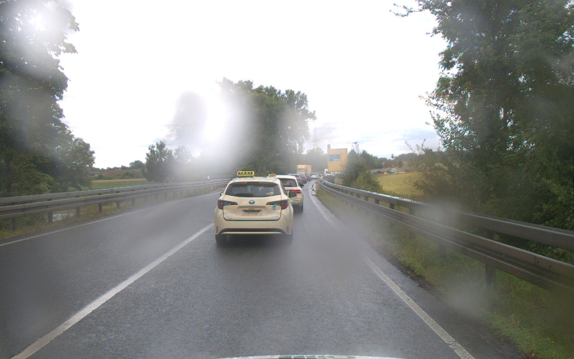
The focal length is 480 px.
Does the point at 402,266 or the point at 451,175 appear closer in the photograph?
the point at 402,266

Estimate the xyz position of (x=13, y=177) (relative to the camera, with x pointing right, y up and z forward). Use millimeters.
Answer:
(-10414, -41, 18102)

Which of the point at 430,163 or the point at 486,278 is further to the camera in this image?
the point at 430,163

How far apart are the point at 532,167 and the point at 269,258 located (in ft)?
16.8

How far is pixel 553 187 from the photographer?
26.8 feet

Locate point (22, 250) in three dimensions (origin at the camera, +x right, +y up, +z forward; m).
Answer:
(-5.42, -1.42, 9.73)

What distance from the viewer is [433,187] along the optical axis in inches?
538

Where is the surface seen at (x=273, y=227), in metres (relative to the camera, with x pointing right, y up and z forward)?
(-0.38, -1.02, 10.11)

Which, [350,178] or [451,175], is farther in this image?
[350,178]

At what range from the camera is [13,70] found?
16764mm

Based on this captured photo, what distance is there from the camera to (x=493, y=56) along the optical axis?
40.8ft

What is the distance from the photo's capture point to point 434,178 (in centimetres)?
1335

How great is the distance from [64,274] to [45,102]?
38.0 ft

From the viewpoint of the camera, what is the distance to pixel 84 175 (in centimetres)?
5494

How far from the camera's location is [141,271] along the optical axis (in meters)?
7.67

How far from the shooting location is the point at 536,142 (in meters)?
9.41

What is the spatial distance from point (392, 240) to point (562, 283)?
6.11 m

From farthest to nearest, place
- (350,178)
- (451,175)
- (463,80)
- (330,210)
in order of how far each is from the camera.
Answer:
(350,178), (330,210), (463,80), (451,175)

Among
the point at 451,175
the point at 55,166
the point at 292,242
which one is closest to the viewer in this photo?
the point at 292,242

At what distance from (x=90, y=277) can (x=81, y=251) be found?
109 inches

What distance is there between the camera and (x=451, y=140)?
44.8 feet

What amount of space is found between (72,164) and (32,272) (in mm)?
49945

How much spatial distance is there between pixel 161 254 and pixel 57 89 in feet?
35.7
